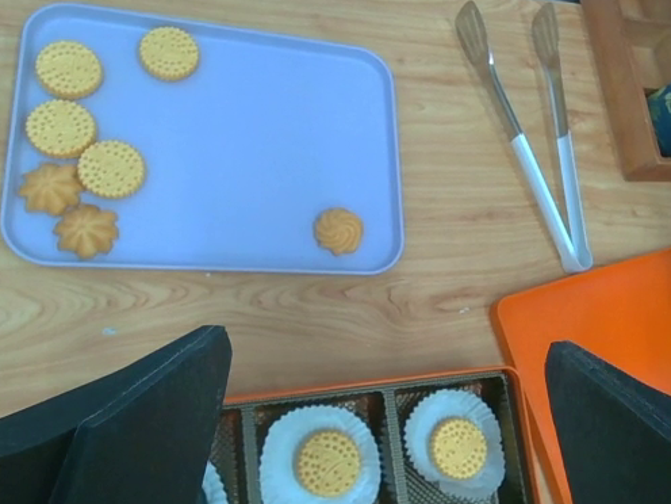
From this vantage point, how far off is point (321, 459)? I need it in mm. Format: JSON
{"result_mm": 434}
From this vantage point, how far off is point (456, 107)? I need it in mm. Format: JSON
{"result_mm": 580}
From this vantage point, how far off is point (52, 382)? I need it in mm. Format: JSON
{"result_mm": 425}
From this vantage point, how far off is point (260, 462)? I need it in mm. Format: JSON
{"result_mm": 414}
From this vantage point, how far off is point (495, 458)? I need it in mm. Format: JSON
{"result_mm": 461}
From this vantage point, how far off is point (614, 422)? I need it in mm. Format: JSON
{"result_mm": 98}
